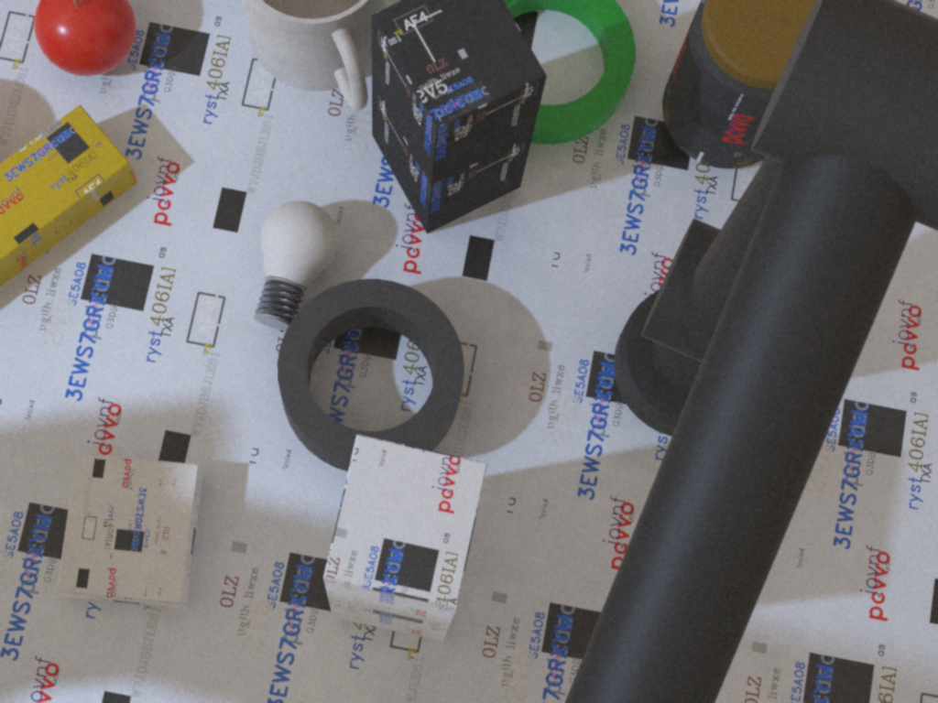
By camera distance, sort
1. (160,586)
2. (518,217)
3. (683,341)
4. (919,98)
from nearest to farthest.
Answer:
(919,98) → (683,341) → (160,586) → (518,217)

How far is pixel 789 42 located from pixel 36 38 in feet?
1.516

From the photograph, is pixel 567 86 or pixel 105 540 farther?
pixel 567 86

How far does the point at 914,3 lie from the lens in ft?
3.897

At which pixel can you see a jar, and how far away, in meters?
(729, 76), 1.029 meters

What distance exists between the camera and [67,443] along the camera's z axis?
1.088m

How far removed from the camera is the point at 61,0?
1097 mm

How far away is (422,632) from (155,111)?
14.75 inches

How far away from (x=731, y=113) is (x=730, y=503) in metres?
0.447

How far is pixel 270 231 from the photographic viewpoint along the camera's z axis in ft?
3.559

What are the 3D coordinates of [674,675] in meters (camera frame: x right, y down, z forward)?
(0.077, 0.122, 0.674)

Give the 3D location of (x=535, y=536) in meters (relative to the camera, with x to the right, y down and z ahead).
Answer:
(0.040, 0.113, 1.089)

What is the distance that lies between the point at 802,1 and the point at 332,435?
1.210 feet

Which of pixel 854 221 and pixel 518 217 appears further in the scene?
pixel 518 217

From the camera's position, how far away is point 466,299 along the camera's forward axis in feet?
3.684

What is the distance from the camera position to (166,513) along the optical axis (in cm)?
105.3

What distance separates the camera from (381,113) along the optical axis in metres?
1.078

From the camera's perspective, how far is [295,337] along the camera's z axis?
1062 mm
